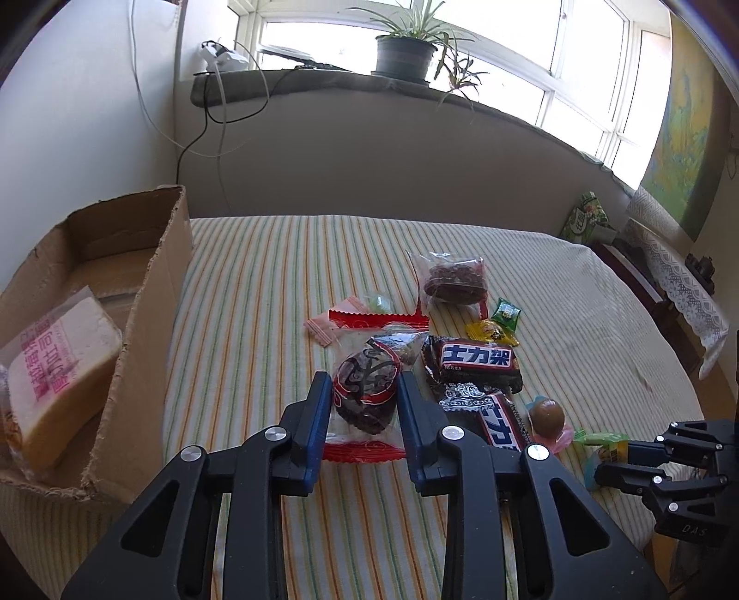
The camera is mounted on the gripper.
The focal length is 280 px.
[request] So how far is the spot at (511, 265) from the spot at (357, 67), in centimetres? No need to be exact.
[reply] 122
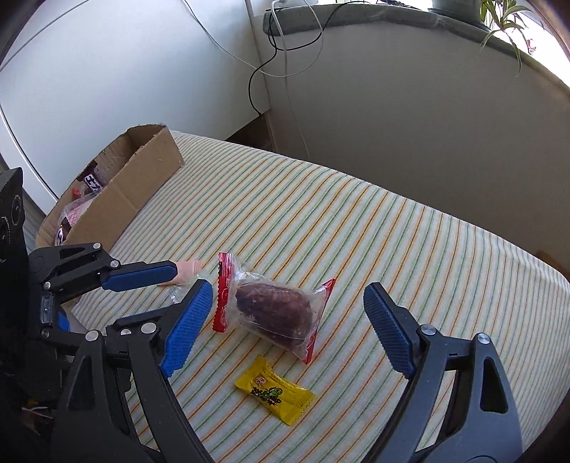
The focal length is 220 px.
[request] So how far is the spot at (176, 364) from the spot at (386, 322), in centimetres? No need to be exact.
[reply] 9
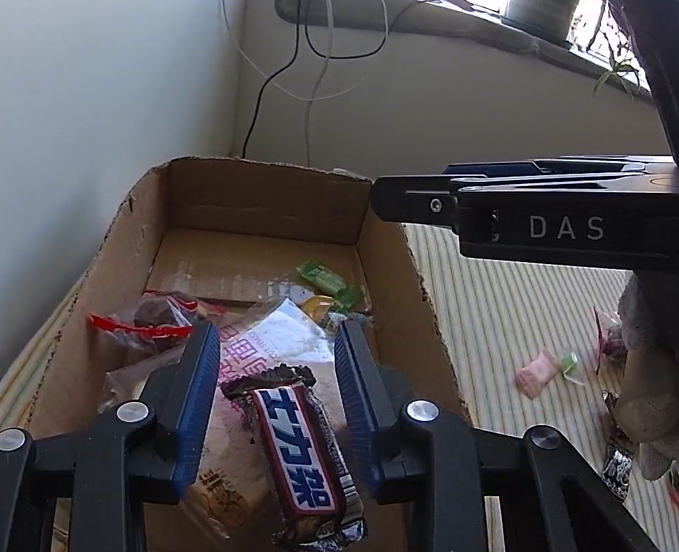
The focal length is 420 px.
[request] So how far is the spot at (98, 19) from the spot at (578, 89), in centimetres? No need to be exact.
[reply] 72
